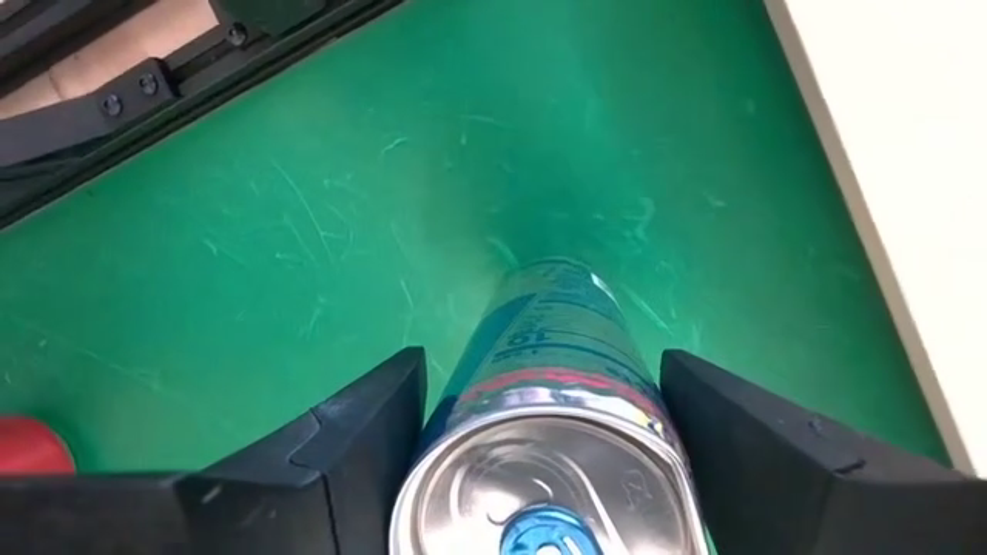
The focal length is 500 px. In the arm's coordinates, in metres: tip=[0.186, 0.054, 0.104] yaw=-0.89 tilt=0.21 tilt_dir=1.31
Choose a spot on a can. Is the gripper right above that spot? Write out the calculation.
Can: pixel (543, 447)
Spot straight below the gripper: (543, 370)
Error right in the picture ≈ 0.001 m
Error up in the picture ≈ 0.000 m
Picture right, in the arm's axes = (cos(yaw), sin(yaw)) = (cos(-0.89), sin(-0.89)) = (0.629, -0.777)
Picture up, in the arm's axes = (-sin(yaw), cos(yaw)) = (0.777, 0.629)
Move = error right × picture right + error up × picture up = 0.001 × (0.629, -0.777) + 0.000 × (0.777, 0.629) = (0.001, -0.001) m
New position = tip + move = (0.186, 0.054) + (0.001, -0.001) = (0.187, 0.053) m
Distance to move = √(0.001² + (-0.001)²) = 0.001 m
Lined up (within 0.02 m)? 0.001 < 0.02, so yes
